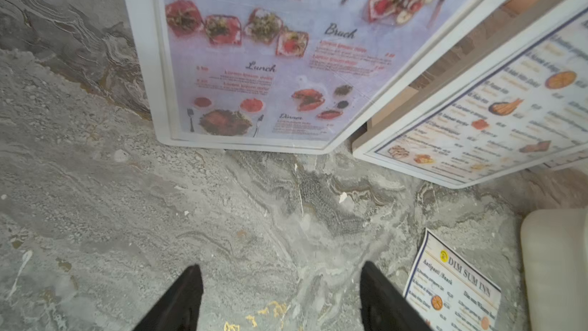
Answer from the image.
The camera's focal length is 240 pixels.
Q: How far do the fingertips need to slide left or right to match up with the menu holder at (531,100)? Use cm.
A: Right by 18.3 cm.
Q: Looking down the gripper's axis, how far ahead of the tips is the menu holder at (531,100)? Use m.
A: Roughly 0.105 m.
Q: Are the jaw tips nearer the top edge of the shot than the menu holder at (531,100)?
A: No.
